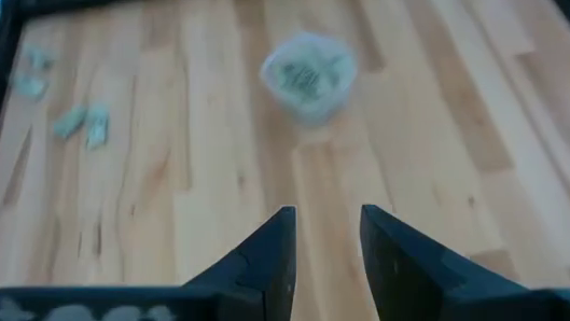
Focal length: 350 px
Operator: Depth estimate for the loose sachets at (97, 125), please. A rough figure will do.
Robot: roughly 43 cm
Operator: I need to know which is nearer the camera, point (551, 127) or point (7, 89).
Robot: point (551, 127)
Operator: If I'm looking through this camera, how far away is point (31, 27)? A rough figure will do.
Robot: roughly 53 cm
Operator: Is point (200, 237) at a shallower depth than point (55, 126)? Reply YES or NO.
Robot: YES
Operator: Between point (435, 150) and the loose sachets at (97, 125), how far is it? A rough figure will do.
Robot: roughly 39 cm
